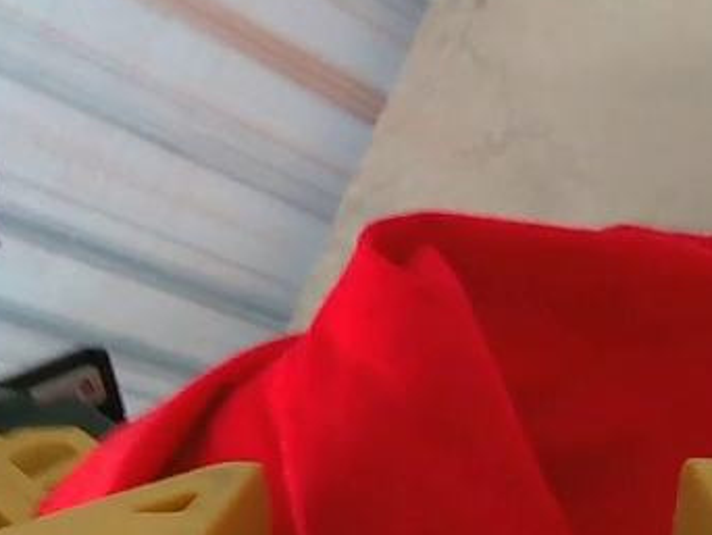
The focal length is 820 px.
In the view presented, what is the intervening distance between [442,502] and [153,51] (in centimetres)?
67.9

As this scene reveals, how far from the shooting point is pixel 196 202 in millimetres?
758

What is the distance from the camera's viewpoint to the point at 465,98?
0.63m

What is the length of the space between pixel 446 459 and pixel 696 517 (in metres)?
0.03

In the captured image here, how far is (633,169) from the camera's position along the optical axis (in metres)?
0.45

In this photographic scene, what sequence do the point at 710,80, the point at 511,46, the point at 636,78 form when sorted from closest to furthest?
the point at 710,80
the point at 636,78
the point at 511,46

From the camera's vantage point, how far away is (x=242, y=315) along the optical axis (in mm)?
796

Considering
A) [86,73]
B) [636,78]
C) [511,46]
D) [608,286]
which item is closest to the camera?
[608,286]

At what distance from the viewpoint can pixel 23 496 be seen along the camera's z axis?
0.17 metres

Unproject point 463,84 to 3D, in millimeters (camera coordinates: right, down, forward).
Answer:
(85, -146, 640)

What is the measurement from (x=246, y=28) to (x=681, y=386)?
0.68 m

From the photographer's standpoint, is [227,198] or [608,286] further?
[227,198]

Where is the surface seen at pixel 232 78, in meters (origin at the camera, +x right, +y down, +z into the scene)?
(-0.110, -0.171, 0.749)

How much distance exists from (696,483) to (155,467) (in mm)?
76

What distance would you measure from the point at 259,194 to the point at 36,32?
0.748 feet

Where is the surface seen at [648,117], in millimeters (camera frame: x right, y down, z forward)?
(168, -86, 450)

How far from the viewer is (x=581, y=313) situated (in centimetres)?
12.5

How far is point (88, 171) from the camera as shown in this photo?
2.347ft

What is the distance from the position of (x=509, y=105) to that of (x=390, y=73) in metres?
0.26

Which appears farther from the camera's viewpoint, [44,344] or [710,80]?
[44,344]

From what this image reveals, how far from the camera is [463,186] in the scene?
23.09 inches

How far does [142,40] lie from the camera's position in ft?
2.33
